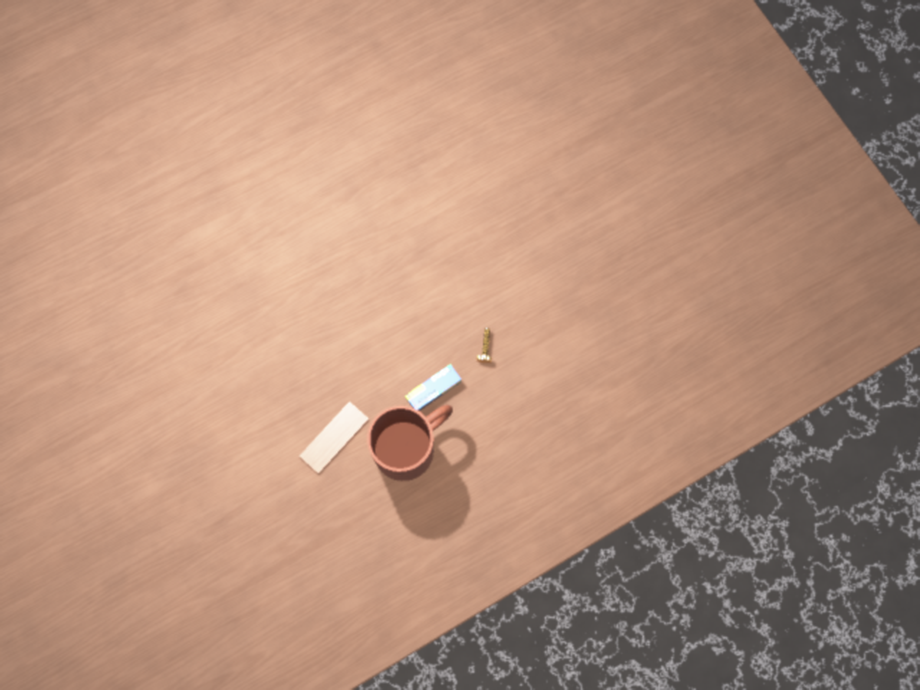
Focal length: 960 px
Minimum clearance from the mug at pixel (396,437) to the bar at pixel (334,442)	2.1 cm
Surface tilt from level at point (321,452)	0 degrees
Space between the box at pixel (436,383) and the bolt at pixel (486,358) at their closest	3.1 cm
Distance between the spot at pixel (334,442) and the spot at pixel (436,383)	14.5 cm
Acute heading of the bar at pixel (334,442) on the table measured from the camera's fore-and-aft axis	37 degrees
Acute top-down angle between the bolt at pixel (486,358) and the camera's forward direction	2 degrees
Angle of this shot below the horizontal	76 degrees
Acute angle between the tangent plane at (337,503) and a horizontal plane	0 degrees
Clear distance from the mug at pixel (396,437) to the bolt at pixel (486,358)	8.2 cm
